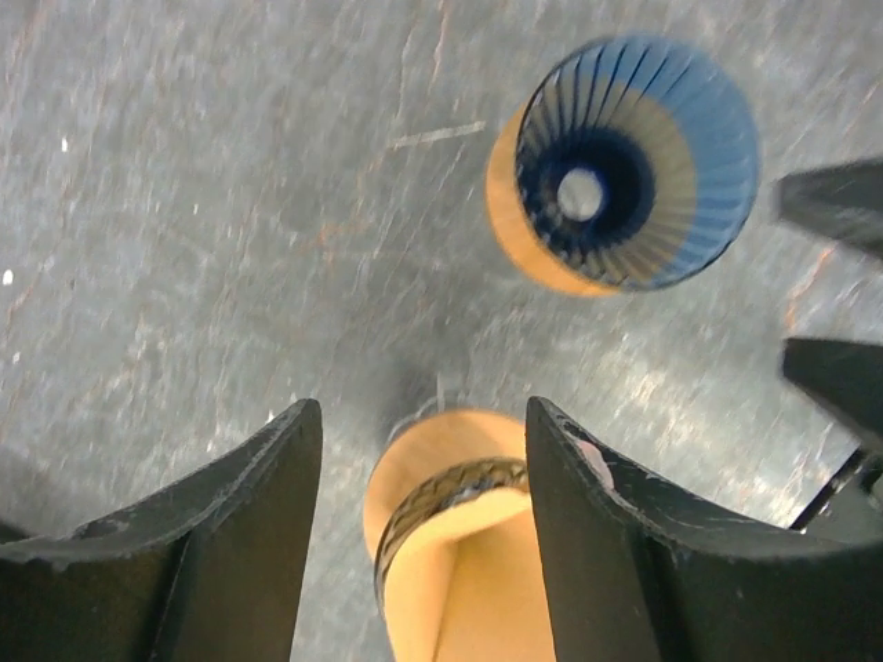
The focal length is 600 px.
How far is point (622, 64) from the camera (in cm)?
23.1
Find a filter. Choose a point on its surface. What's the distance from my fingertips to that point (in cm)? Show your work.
Where the fingertips would meet: pixel (421, 407), depth ≈ 14.9 cm
Filter: pixel (636, 159), depth ≈ 27.7 cm
Forward = object depth − fingertip depth = 27.7 − 14.9 = 12.8 cm
Right of the fingertips ≈ 9.9 cm
Down from the fingertips ≈ -9.9 cm
Straight-line distance = √(forward² + right² + down²) = √(12.8² + 9.9² + (-9.9)²) = 19.0 cm
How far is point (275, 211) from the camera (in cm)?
41.2
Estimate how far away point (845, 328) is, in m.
0.440
